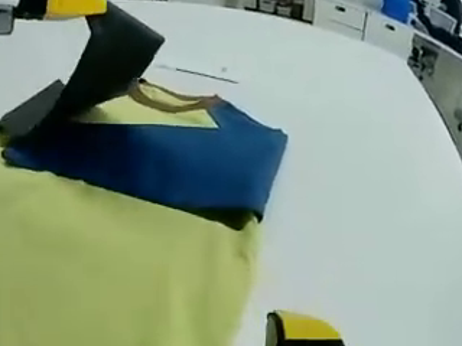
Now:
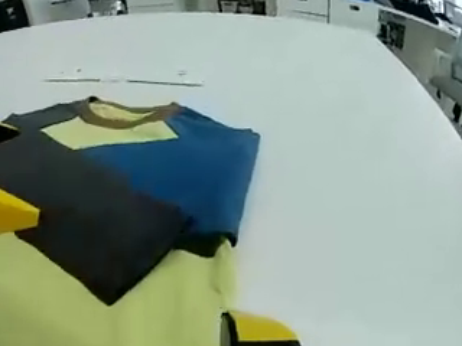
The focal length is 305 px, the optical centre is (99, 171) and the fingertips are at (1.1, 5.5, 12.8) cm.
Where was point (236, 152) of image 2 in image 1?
[266, 147]
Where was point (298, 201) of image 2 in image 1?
[314, 197]
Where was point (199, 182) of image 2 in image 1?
[234, 167]
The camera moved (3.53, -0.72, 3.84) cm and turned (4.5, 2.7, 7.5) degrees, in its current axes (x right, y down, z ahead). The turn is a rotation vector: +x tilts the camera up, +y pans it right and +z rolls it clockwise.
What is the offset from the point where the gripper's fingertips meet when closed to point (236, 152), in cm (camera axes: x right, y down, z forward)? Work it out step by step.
Same point in image 1: (266, 147)
Lens distortion: too large to triangulate
Depth by eye: about 27.7 cm
Right of the camera: about 13.4 cm
Down from the camera: about -1.9 cm
From the fingertips = (right, down, depth) - fingertips = (13.4, -1.9, 27.7) - (1.1, 5.5, 12.8) = (12.3, -7.4, 14.9) cm
Between the fingers? no
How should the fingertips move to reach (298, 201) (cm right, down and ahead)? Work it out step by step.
Same point in image 1: (314, 197)
Lens distortion: too large to triangulate
Depth by eye: about 21.9 cm
Right of the camera: about 16.9 cm
Down from the camera: about 2.5 cm
From the fingertips = (right, down, depth) - fingertips = (16.9, 2.5, 21.9) - (1.1, 5.5, 12.8) = (15.8, -3.0, 9.1) cm
Between the fingers? no
